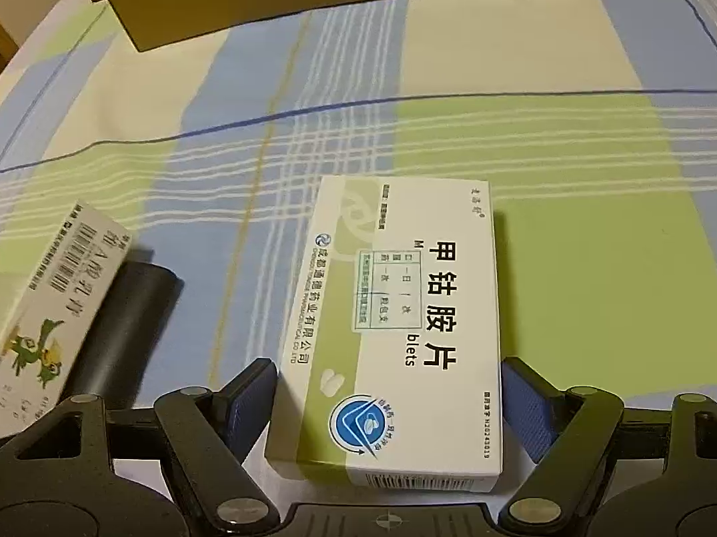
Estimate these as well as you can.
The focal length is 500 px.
[request] Teleop here, how wide is the white-and-green medicine box at (397, 327) so I can set the jaws?
[reply] ~0.061 m.
[request] Camera distance of the white-and-green medicine box at (397, 327)?
[reply] ~0.143 m.
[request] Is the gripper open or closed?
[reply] Partly open, around a box
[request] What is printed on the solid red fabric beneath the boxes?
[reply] The fabric is not solid red; it has a plaid pattern in blue, green and cream.
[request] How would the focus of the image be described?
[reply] Fairly sharp, with slight softness
